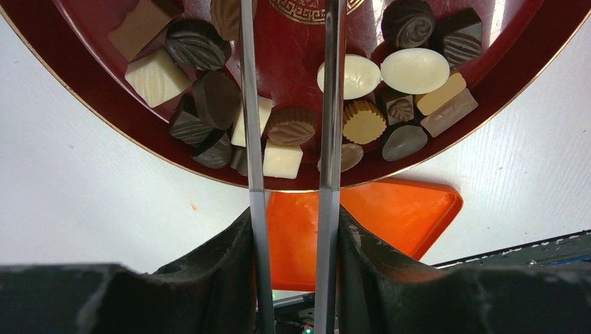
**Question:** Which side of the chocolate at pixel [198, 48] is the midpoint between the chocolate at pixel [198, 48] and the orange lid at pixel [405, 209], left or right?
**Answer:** right

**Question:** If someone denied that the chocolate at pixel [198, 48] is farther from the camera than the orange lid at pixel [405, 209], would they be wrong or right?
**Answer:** right

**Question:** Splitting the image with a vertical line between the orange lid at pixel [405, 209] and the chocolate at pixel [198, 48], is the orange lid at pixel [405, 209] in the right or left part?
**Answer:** right

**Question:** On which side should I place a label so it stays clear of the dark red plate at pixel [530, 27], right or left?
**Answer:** left

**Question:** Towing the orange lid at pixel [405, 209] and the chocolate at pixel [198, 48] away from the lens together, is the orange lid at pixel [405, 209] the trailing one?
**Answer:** no

